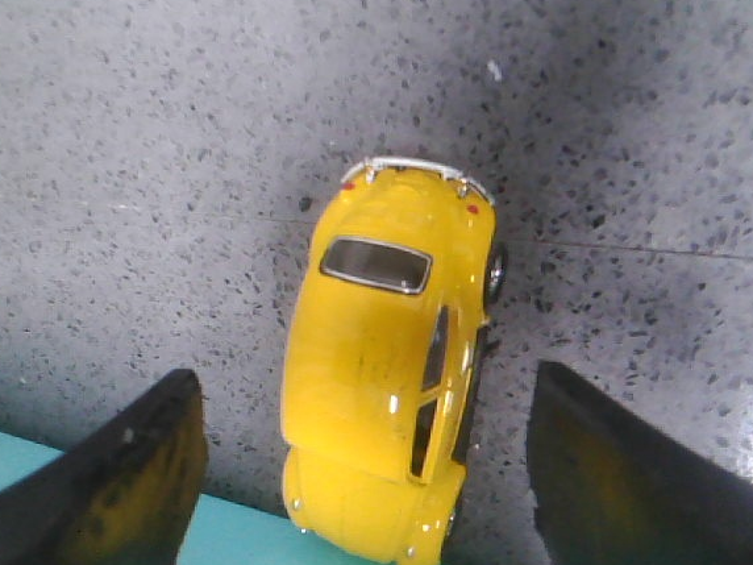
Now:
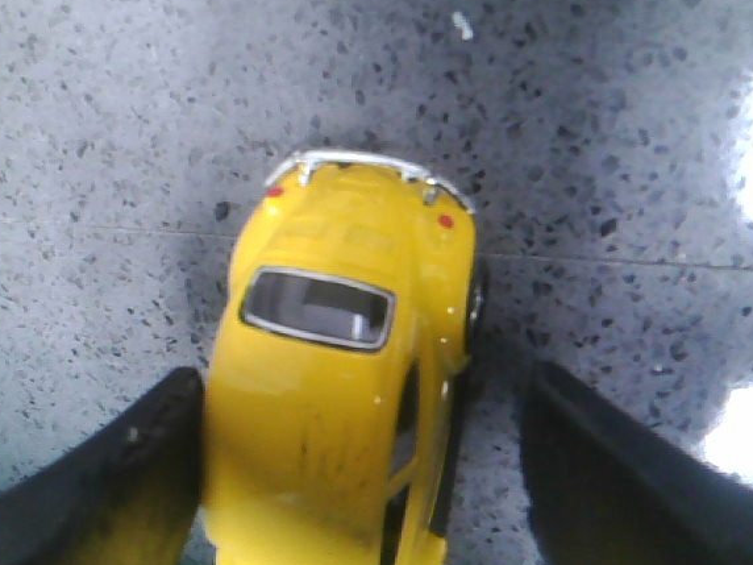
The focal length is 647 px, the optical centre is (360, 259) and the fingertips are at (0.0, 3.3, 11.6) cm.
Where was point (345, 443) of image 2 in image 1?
[390, 358]
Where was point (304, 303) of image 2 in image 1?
[367, 261]
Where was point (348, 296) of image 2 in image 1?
[399, 257]
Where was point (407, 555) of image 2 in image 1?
[433, 462]
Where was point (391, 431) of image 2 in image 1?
[424, 353]
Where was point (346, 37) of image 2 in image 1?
[409, 77]
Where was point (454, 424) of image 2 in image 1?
[475, 373]
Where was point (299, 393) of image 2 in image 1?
[360, 322]
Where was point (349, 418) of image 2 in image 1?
[394, 340]
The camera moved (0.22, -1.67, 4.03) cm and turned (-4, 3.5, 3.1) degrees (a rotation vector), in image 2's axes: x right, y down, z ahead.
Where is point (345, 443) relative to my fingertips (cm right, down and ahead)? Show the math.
Same point in image 1: (390, 358)
Lens distortion: small
With the camera's turn undone = (390, 358) rotated by (4, -3.5, -3.1) degrees = (354, 311)
Shift in y = 311 - 443 = -132 px
Pixels from centre = 311 - 259 = 52 px
Depth = (focal length · move down - pixels from centre · move ahead) / shift = (647 · (-1.67) - 52 · 4.03) / (-132) = (-1080.49 - 209.56) / (-132) = -1290.05 / (-132) = 9.8 cm
Right of the camera = (x - centre x) · depth / focal length = (345 - 360) · 9.8 / 647 = -0.2 cm
Down from the camera = (y - centre y) · depth / focal length = (443 - 259) · 9.8 / 647 = 2.8 cm
From the fingertips = (right, down, depth) - fingertips = (-0.2, 2.8, 9.8) - (0.0, 3.3, 11.6) = (-0.2, -0.5, -1.8) cm
Between the fingers? maybe
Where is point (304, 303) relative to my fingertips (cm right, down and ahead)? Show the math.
Same point in image 1: (367, 261)
Lens distortion: small
With the camera's turn undone = (367, 261) rotated by (4, -3.5, -3.1) degrees = (326, 216)
Shift in y = 216 - 303 = -87 px
Pixels from centre = 216 - 259 = -43 px
Depth = (focal length · move down - pixels from centre · move ahead) / shift = (647 · (-1.67) - (-43) · 4.03) / (-87) = (-1080.49 - (-173.29)) / (-87) = -907.2 / (-87) = 10.4 cm
Right of the camera = (x - centre x) · depth / focal length = (304 - 360) · 10.4 / 647 = -0.9 cm
Down from the camera = (y - centre y) · depth / focal length = (303 - 259) · 10.4 / 647 = 0.7 cm
From the fingertips = (right, down, depth) - fingertips = (-0.9, 0.7, 10.4) - (0.0, 3.3, 11.6) = (-0.9, -2.6, -1.2) cm
Between the fingers? no
